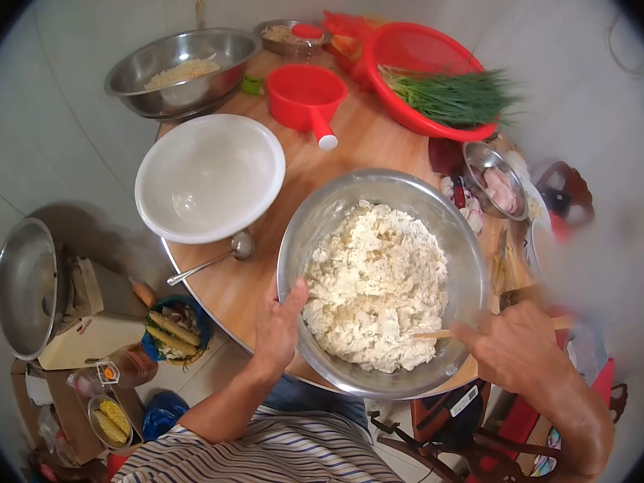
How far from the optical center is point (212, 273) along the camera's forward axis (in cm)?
40.6

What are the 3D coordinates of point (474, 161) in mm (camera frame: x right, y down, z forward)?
(473, -251, 634)

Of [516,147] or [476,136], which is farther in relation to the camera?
[516,147]

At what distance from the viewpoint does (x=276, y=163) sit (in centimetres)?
41.5

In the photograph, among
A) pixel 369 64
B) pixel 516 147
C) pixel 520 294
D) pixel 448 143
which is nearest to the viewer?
pixel 520 294

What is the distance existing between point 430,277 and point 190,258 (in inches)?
17.12

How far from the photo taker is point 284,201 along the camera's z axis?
489 millimetres

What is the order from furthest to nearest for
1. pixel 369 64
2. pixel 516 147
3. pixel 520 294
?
pixel 516 147
pixel 369 64
pixel 520 294

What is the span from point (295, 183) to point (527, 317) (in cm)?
46.5

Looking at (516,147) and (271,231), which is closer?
(271,231)

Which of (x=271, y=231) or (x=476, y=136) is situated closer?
(x=271, y=231)

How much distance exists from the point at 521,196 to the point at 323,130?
66.2 cm

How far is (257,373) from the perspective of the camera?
27.2cm

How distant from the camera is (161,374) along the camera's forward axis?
84.2cm

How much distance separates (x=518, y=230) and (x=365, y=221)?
2.058 feet

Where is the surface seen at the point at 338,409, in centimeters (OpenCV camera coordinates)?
(3.8, 38.3, 47.1)

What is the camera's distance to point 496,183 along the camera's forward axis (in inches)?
23.79

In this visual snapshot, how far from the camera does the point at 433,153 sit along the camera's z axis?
631 mm

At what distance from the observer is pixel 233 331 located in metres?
0.388

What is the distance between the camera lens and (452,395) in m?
0.691

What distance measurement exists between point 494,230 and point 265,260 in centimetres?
62.7

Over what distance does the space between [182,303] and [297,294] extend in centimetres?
76.6

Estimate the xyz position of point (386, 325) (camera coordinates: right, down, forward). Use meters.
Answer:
(0.090, 0.117, 0.326)
